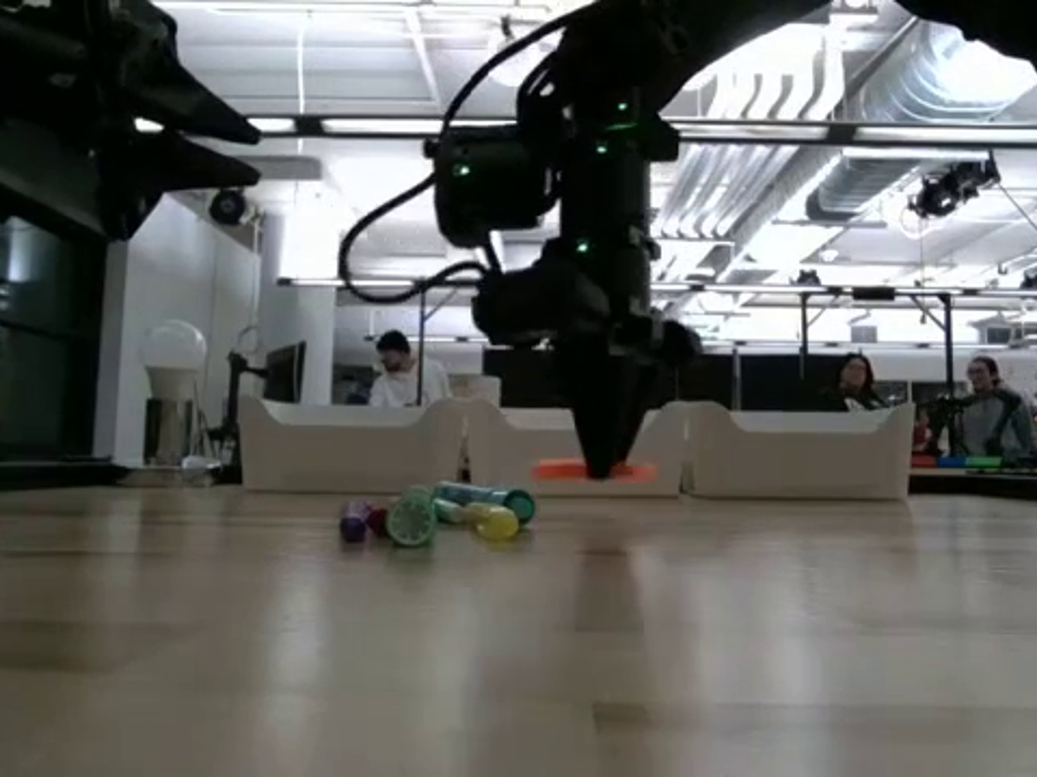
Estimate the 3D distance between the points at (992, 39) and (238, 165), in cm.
48.0
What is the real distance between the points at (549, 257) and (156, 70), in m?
0.251
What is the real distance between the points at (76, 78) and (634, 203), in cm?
32.1
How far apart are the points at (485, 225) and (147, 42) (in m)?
0.211
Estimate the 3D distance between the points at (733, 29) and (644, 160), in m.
0.098
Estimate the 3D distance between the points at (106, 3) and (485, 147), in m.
0.210
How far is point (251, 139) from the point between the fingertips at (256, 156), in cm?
1.8
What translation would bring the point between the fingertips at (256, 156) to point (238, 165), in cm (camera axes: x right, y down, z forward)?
-1.5, 0.2, 1.0
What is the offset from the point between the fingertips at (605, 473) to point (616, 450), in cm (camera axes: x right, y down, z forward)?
0.5, -1.5, -1.0
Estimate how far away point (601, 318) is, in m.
0.364
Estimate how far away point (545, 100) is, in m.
0.412
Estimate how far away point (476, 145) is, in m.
0.431
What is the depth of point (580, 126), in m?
0.465
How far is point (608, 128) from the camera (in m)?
0.417
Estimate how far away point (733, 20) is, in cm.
42.0
